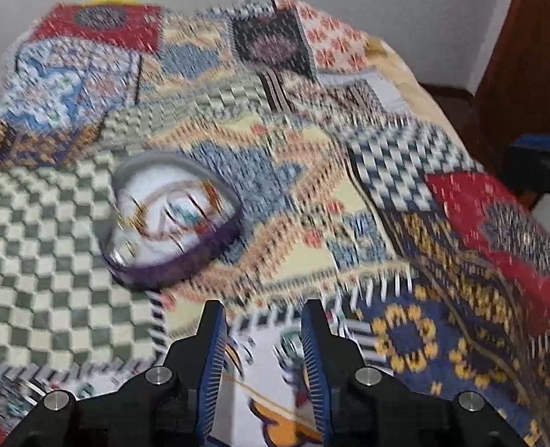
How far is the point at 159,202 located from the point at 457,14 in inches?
78.84

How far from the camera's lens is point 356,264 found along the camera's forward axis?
0.21m

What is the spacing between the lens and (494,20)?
58.25 inches

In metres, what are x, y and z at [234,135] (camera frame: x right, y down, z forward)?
(-0.040, -0.087, 0.330)

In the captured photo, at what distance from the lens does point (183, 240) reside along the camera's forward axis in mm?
211

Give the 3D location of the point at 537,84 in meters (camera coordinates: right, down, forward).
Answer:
(1.410, -0.739, 1.328)

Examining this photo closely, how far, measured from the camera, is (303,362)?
0.543 ft

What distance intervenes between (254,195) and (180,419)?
21.8 centimetres

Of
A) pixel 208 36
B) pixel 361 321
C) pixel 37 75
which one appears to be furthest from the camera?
pixel 208 36

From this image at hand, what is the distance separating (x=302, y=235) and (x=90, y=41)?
49.3cm

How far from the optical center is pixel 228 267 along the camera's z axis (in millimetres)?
223

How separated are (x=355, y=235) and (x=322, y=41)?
0.52m

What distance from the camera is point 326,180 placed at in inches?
10.30

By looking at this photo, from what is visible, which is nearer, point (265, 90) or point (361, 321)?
point (361, 321)

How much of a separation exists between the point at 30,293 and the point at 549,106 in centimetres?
205.0

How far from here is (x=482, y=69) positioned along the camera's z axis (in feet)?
5.65

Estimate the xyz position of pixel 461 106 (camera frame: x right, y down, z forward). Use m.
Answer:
(1.189, -0.741, 1.868)

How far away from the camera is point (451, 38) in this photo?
1586 millimetres

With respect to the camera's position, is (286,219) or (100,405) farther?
(286,219)

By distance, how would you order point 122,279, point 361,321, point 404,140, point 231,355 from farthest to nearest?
point 404,140
point 122,279
point 361,321
point 231,355

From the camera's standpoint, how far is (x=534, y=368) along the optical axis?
183 mm

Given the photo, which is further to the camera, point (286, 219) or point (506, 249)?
point (506, 249)

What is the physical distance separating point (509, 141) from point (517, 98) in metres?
0.26
